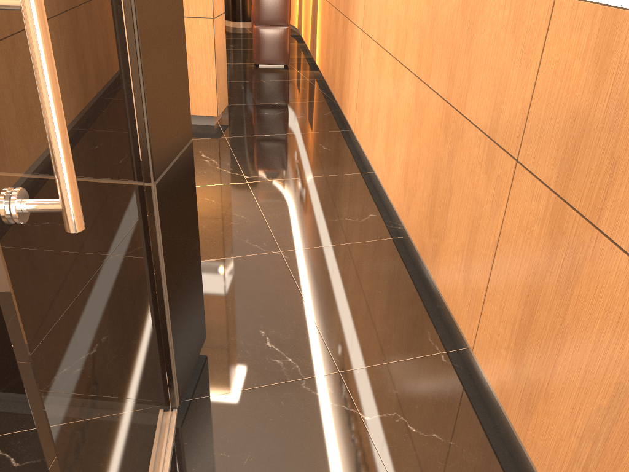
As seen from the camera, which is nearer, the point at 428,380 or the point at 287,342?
the point at 428,380

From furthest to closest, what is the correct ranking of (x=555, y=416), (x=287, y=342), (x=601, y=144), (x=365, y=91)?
(x=365, y=91) > (x=287, y=342) > (x=555, y=416) > (x=601, y=144)

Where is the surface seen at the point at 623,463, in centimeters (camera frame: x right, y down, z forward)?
(76, 56, 133)

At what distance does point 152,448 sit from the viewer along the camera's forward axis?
1.60 meters

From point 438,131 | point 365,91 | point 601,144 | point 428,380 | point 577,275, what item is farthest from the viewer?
point 365,91

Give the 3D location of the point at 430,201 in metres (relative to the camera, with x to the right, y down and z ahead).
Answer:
(0.58, -0.17, 2.73)

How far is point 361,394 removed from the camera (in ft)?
7.02

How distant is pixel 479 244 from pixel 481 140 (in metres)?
0.40

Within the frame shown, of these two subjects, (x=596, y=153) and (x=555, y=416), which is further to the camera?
(x=555, y=416)

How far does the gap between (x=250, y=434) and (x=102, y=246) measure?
111 cm

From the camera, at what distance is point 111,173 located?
3.87 feet

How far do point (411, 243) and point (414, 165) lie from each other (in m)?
0.50

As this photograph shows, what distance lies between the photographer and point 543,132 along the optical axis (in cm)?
167

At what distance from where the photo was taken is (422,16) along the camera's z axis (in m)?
2.79

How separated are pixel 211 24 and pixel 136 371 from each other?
3.80 m

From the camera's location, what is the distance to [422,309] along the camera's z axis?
2653mm

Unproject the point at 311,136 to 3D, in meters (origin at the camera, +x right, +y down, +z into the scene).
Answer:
(-0.02, -0.88, 4.85)

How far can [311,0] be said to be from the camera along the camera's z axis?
297 inches

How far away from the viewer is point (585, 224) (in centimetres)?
147

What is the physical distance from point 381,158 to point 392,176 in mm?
320

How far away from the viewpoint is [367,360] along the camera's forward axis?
232 cm

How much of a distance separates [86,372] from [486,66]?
5.75ft

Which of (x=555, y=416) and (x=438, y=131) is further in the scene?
(x=438, y=131)
